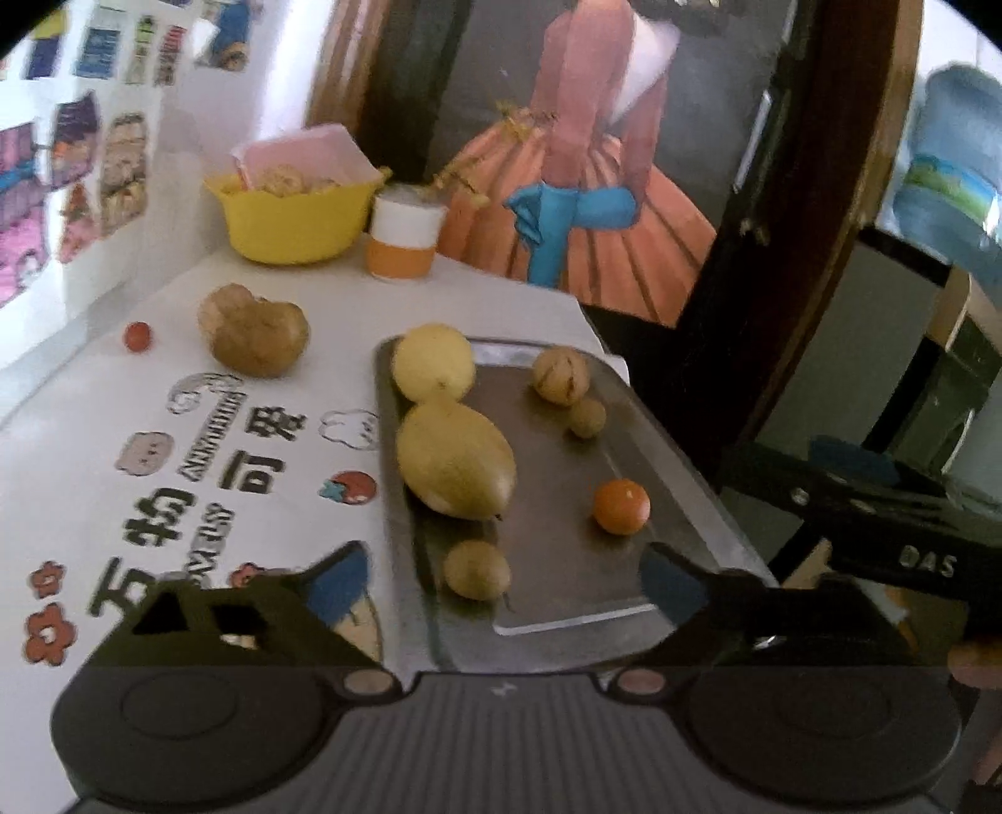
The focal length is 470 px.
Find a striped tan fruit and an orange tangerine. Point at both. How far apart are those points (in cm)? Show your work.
Striped tan fruit: at (561, 376), depth ≈ 34.1 cm
Orange tangerine: at (622, 506), depth ≈ 24.5 cm
Offset in the image plane ≈ 8.5 cm
Depth offset = 34.1 - 24.5 = 9.6 cm
Distance = √(offset in the image plane² + depth offset²) = √(8.5² + 9.6²) = 12.8 cm
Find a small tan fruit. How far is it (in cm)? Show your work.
Pixel: (478, 570)
Edges: (442, 563), (511, 576)
Apparent size = √((511 - 442)² + (576 - 563)²) = 70 px
Physical size ≈ 3.1 cm
Depth = focal length · physical size / apparent size = 470 · 3.1 / 70 = 20.8 cm
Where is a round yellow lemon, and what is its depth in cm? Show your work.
Pixel: (431, 363)
Edges: (391, 365), (474, 359)
Apparent size = √((474 - 391)² + (365 - 359)²) = 83 px
Physical size ≈ 5.5 cm
Depth = focal length · physical size / apparent size = 470 · 5.5 / 83 = 31.1 cm
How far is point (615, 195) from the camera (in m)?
0.782
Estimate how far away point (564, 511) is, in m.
0.267
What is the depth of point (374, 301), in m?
0.439
